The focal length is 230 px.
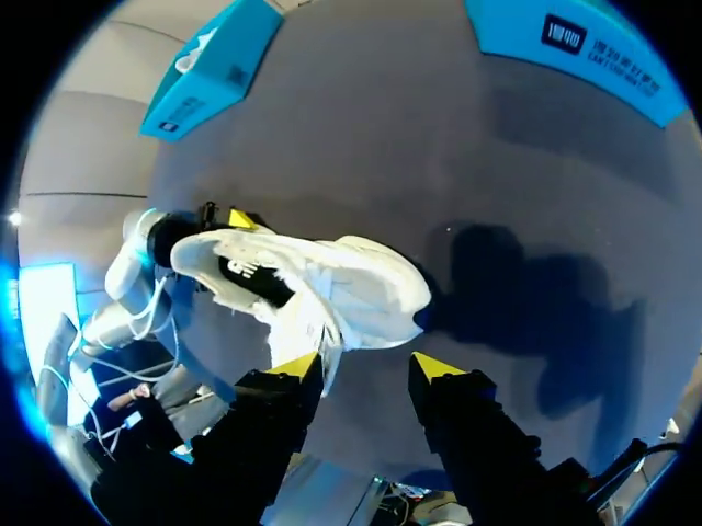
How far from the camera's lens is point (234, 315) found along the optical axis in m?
0.334

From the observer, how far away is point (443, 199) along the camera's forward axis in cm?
21.3

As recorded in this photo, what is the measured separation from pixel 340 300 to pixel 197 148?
1.657 feet

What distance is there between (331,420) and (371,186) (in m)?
0.318

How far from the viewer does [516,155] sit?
7.06 inches

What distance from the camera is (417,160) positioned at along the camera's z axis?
217 mm

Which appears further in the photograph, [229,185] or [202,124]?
[202,124]

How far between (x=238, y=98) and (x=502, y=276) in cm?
52.1

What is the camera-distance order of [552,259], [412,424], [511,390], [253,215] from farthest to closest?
[253,215] → [412,424] → [511,390] → [552,259]

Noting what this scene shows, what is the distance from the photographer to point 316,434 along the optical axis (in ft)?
0.979

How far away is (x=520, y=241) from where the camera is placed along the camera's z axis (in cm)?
18.9

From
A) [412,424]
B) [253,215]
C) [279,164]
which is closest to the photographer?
[412,424]

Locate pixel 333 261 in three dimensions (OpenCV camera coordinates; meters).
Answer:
(-0.027, -0.007, 0.191)

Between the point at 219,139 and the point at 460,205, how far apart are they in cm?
44.3

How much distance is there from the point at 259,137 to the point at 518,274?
39.5cm

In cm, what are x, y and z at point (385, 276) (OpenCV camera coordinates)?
(1.5, 0.5, 18.2)

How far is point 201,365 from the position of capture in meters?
0.409

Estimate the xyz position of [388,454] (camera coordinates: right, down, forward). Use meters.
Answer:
(0.033, 0.270, 0.257)

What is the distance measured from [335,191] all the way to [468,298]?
18.6 centimetres

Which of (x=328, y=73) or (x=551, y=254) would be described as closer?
(x=551, y=254)

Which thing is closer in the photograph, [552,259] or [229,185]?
[552,259]

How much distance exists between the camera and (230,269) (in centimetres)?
26.8

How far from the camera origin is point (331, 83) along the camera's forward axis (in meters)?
0.243
